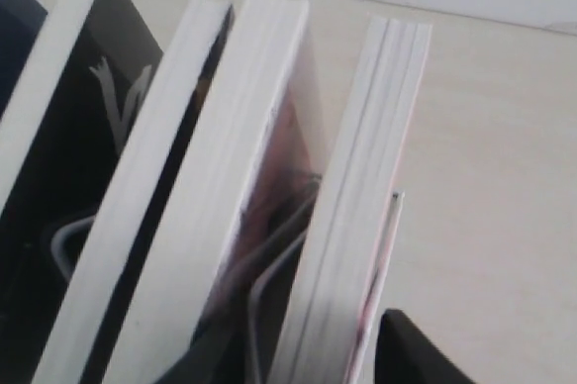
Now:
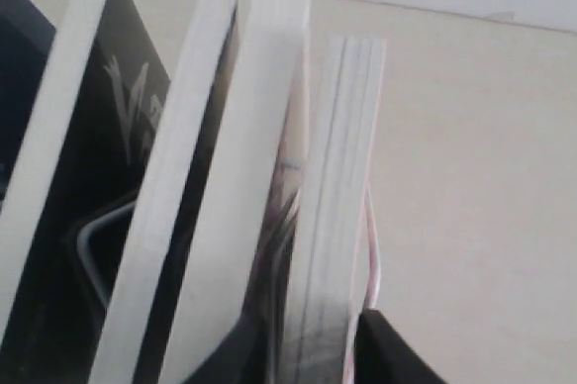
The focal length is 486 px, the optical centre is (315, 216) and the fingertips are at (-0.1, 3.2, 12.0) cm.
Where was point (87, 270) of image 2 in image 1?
[63, 274]
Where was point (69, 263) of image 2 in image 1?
[40, 266]
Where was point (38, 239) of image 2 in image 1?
[2, 238]
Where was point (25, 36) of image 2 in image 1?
[26, 25]
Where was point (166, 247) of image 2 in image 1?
[129, 248]
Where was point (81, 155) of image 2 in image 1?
[56, 159]
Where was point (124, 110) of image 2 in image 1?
[117, 115]
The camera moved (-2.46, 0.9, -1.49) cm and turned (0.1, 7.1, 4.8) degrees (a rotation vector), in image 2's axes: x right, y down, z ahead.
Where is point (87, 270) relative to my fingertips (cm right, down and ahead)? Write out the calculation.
Match in image 1: (63, 274)
Lens distortion: small
With the camera's turn undone = (63, 274) rotated by (-0.1, -7.1, -4.8) degrees = (-13, 304)
Shift in x = -13 - 87 = -100 px
Pixels from centre = -13 - 315 = -328 px
Depth = (focal length * move right - pixels from centre * move ahead) / shift = (486 * (-2.46) - (-328) * (-1.49)) / (-100) = (-1195.56 - 488.72) / (-100) = -1684.28 / (-100) = 16.8 cm
Right of the camera = (x - centre x) * depth / focal length = (87 - 315) * 16.8 / 486 = -7.9 cm
Down from the camera = (y - centre y) * depth / focal length = (270 - 216) * 16.8 / 486 = 1.9 cm
Offset = (right, down, depth) - fingertips = (-7.9, 1.9, 16.8) - (-0.1, 3.2, 12.0) = (-7.8, -1.3, 4.8) cm
Between the fingers? no
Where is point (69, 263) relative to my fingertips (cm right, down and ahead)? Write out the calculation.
Match in image 1: (40, 266)
Lens distortion: small
With the camera's turn undone = (40, 266) rotated by (-0.1, -7.1, -4.8) degrees = (-40, 298)
Shift in x = -40 - 69 = -109 px
Pixels from centre = -40 - 315 = -355 px
Depth = (focal length * move right - pixels from centre * move ahead) / shift = (486 * (-2.46) - (-355) * (-1.49)) / (-109) = (-1195.56 - 528.95) / (-109) = -1724.51 / (-109) = 15.8 cm
Right of the camera: about -7.9 cm
Down from the camera: about 1.5 cm
Offset = (right, down, depth) - fingertips = (-7.9, 1.5, 15.8) - (-0.1, 3.2, 12.0) = (-7.8, -1.7, 3.8) cm
Between the fingers? no
